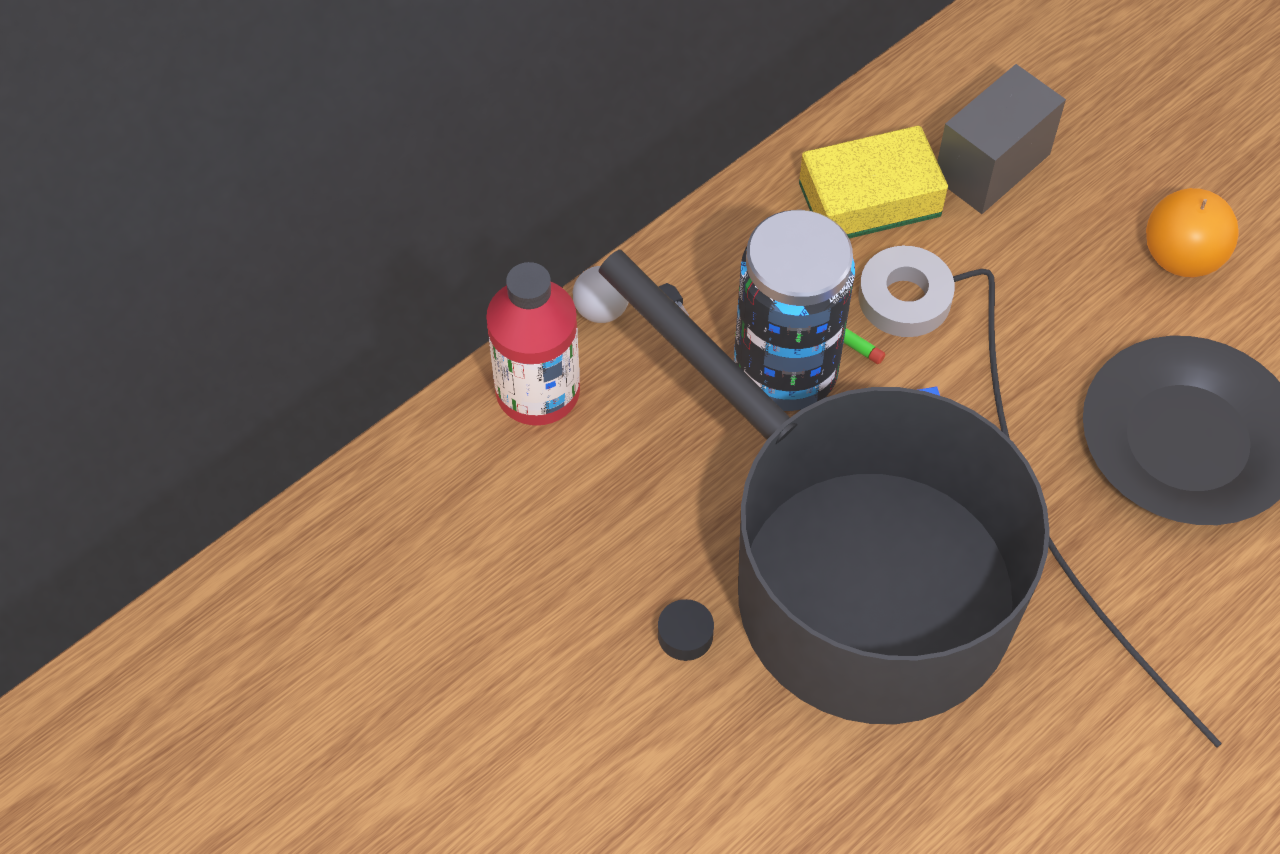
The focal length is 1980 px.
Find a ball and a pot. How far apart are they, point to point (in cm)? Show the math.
Ball: pixel (597, 297), depth ≈ 146.6 cm
Pot: pixel (871, 535), depth ≈ 140.5 cm
Gap in the image plane ≈ 26.1 cm
Depth gap = 146.6 − 140.5 = 6.1 cm
Total distance = √(gap in the image plane² + depth gap²) = √(26.1² + 6.1²) = 26.8 cm
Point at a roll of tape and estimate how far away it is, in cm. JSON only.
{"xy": [897, 310], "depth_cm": 148.3}
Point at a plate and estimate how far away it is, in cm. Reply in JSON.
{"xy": [1187, 429], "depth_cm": 144.9}
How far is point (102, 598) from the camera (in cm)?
192.2
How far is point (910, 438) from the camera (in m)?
1.383
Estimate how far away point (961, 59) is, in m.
1.629
